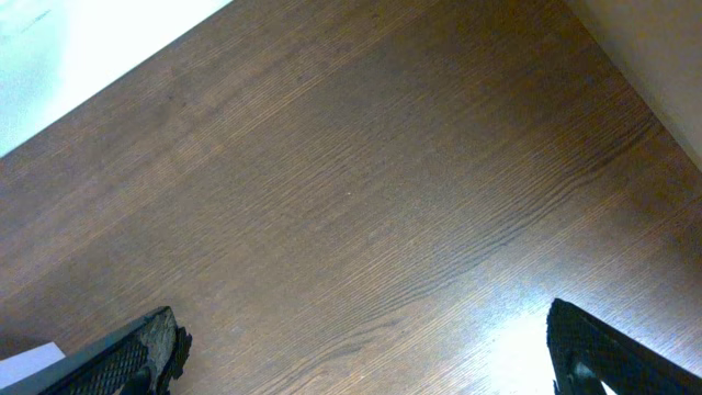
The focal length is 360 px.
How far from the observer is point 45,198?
41.7 cm

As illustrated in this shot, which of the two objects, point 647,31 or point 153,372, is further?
point 647,31

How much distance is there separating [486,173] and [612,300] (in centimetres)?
19.1

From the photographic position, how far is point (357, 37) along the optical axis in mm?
420

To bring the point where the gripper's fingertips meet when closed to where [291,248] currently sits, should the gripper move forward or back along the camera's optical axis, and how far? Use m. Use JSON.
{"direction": "forward", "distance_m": 0.306}

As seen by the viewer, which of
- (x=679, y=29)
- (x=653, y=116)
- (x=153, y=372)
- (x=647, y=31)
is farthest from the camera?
(x=653, y=116)

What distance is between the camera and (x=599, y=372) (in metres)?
0.071

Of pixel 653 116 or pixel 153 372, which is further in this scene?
pixel 653 116

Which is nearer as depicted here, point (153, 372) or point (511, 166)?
point (153, 372)

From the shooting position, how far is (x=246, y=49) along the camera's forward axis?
16.69 inches

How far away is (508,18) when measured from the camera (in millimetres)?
415

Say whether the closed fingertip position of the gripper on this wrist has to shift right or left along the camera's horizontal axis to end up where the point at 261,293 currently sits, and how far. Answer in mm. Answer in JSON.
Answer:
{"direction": "left", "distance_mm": 96}

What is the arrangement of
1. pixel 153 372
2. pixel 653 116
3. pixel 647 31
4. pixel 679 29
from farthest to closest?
pixel 653 116 > pixel 647 31 > pixel 679 29 > pixel 153 372

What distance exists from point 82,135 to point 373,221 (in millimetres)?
361

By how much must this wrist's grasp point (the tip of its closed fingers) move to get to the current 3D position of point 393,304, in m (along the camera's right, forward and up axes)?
(0.050, 0.296, -0.084)

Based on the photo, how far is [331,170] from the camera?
1.336 ft

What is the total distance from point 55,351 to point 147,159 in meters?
0.235

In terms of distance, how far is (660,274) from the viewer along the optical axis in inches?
15.03

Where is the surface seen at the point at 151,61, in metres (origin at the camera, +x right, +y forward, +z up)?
(-0.237, 0.427, 0.162)

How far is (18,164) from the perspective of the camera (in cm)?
42.2

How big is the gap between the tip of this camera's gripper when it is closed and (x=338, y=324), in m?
0.316

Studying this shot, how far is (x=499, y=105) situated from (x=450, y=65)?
74mm

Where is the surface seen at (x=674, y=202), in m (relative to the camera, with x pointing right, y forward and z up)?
(0.359, 0.388, -0.007)

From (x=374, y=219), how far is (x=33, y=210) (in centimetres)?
40.2

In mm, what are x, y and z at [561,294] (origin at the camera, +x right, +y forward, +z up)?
(232, 385, -107)

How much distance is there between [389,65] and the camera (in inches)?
16.35

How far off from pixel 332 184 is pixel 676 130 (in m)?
0.383
